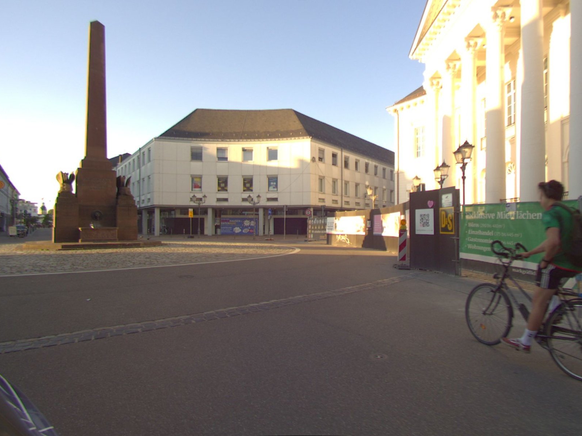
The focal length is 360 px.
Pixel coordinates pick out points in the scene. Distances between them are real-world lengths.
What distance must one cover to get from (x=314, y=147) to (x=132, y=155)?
90.2 ft

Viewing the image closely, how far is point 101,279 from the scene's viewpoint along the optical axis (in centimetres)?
899

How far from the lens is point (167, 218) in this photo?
168 ft

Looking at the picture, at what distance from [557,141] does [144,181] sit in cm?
4435

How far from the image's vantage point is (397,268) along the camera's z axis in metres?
12.0

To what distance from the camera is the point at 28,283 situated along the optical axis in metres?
8.58

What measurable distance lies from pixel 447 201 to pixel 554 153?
1202 centimetres

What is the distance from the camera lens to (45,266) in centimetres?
1137

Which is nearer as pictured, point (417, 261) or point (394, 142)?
point (417, 261)

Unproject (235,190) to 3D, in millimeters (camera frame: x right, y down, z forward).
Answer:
(-6915, -3382, 45537)

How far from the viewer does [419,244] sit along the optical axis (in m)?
11.8

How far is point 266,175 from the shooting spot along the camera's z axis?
45.1 metres

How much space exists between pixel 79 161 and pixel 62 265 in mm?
8710

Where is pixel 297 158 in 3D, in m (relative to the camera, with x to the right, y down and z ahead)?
(0.77, -7.04, 44.13)

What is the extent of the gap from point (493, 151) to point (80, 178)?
20760mm

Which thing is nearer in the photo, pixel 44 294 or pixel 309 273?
pixel 44 294

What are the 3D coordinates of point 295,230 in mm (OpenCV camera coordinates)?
(701, 1558, 47252)

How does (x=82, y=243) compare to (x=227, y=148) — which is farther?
(x=227, y=148)

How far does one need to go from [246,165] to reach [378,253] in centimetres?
2941

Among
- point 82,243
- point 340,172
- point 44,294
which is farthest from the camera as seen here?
point 340,172

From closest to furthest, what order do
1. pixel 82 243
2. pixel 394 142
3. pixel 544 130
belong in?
pixel 544 130 < pixel 82 243 < pixel 394 142

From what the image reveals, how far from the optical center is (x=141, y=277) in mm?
9242

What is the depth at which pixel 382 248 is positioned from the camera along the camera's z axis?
71.7 feet
